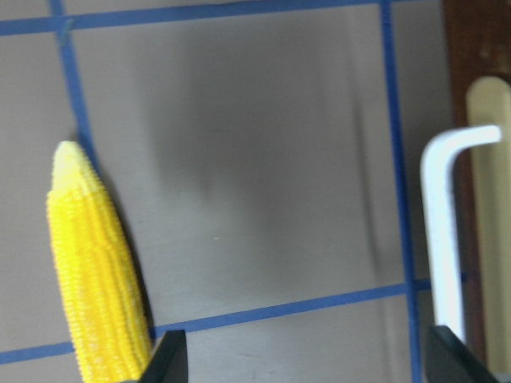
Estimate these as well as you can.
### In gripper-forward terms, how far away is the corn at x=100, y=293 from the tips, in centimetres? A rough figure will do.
11

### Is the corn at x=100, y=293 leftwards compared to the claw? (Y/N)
Y

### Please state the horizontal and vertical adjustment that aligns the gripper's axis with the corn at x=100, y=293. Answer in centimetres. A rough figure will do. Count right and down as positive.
[-13, 2]

